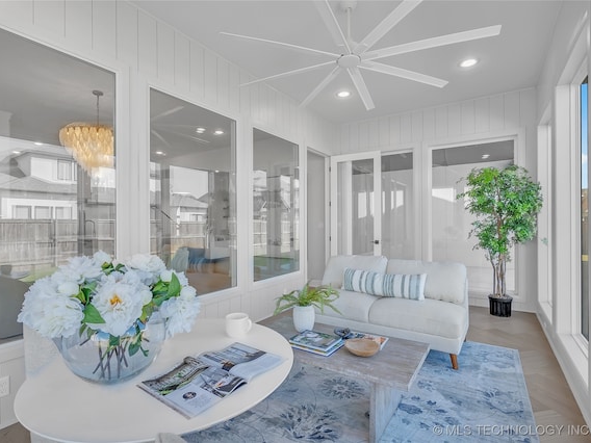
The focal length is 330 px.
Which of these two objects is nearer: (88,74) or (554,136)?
(88,74)

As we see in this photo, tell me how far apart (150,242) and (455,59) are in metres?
3.59

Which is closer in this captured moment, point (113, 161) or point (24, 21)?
point (24, 21)

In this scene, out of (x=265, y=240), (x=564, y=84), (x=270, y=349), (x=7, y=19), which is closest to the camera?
(x=270, y=349)

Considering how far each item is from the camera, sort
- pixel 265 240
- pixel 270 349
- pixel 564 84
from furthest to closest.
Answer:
pixel 265 240 → pixel 564 84 → pixel 270 349

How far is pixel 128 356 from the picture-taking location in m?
1.06

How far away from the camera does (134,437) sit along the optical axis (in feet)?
2.75

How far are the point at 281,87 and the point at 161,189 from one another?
2236 millimetres

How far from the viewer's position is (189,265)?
3.18 meters

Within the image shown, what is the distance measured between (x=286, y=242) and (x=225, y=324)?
2.99 metres

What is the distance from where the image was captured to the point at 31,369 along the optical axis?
1.27 metres

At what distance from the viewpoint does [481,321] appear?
3930 millimetres

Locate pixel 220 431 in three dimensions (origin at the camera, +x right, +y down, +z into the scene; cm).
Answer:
(-43, 120, 187)

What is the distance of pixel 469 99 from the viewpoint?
4.66 metres

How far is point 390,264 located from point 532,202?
193 centimetres

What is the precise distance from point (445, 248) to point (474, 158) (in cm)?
136

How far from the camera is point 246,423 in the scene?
1.94 m

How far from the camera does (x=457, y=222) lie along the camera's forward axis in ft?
15.9

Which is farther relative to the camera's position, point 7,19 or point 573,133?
point 573,133

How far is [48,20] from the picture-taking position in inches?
83.4

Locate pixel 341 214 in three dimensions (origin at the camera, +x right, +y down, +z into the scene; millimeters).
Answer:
(779, -115, 5568)

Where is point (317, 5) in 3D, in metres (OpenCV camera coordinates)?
(0.12, -1.18, 1.80)

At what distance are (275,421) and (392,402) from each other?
0.72 m
